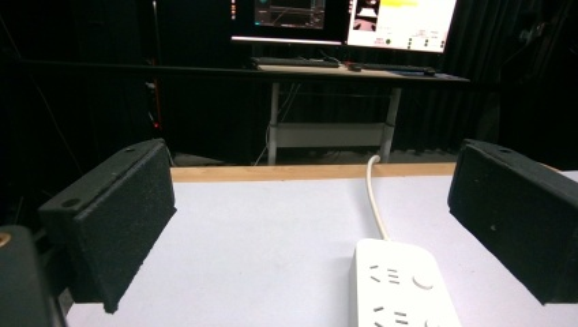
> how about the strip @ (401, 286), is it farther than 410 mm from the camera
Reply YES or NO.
NO
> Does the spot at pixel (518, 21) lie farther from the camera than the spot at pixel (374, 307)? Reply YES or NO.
YES
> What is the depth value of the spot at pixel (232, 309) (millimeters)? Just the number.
232
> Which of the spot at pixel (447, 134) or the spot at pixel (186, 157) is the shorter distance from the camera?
spot at pixel (186, 157)
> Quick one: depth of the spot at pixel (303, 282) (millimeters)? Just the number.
263
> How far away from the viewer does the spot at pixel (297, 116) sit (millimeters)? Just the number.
2177
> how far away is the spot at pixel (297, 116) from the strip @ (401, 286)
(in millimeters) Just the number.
2002
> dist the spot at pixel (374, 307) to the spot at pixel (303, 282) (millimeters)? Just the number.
75
